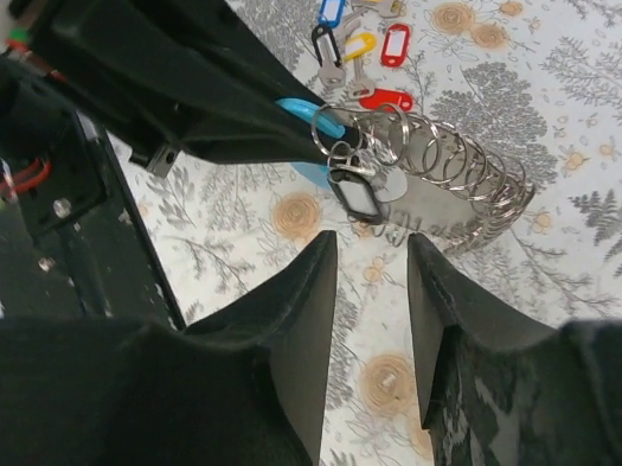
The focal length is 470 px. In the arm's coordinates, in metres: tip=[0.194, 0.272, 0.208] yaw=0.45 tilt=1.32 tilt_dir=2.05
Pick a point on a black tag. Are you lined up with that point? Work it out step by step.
Black tag: at (352, 190)
Spot straight below the gripper: (410, 334)
Offset right in the image ≈ -0.014 m
Offset up in the image ≈ 0.041 m
Image right, in the arm's axes = (cos(yaw), sin(yaw)) = (cos(0.45), sin(0.45)) = (0.900, 0.435)
Image up, in the arm's axes = (-sin(yaw), cos(yaw)) = (-0.435, 0.900)
Move = offset right × image right + offset up × image up = -0.014 × (0.900, 0.435) + 0.041 × (-0.435, 0.900) = (-0.030, 0.031) m
Target = tip + move = (0.194, 0.272) + (-0.030, 0.031) = (0.164, 0.303) m
Distance to move = √((-0.030)² + 0.031²) = 0.043 m
Lined up (within 0.02 m)? 0.043 ≥ 0.02, so no
